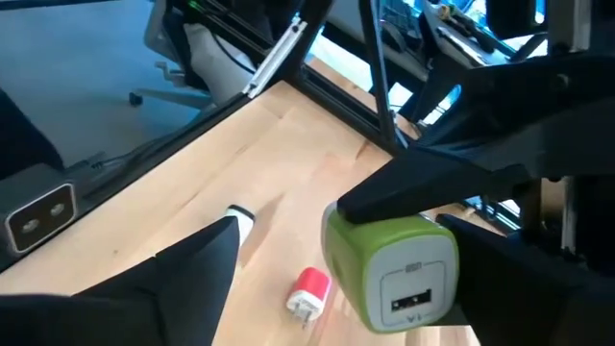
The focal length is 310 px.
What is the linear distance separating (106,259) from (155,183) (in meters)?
0.087

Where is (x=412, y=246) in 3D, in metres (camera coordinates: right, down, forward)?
(0.025, 0.019, 0.079)

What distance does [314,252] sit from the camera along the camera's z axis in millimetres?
344

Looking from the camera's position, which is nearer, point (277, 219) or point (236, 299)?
point (236, 299)

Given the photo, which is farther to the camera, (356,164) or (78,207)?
(356,164)

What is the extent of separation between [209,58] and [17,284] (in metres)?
0.955

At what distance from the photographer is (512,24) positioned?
12.2 centimetres

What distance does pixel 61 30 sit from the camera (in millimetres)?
1571

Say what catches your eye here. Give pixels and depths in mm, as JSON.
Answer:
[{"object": "green adapter", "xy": [399, 272], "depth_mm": 80}]

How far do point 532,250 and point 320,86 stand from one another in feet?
1.763

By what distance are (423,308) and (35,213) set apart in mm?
242

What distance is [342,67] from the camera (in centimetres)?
68.0

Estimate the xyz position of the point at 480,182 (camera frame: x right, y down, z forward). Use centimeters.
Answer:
(4.6, 0.2, 8.6)

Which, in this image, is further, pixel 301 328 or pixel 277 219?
pixel 277 219

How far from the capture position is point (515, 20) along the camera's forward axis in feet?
0.397

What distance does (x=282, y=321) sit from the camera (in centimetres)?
27.6

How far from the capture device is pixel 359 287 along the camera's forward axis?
8.1cm

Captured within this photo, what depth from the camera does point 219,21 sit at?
22.38 inches
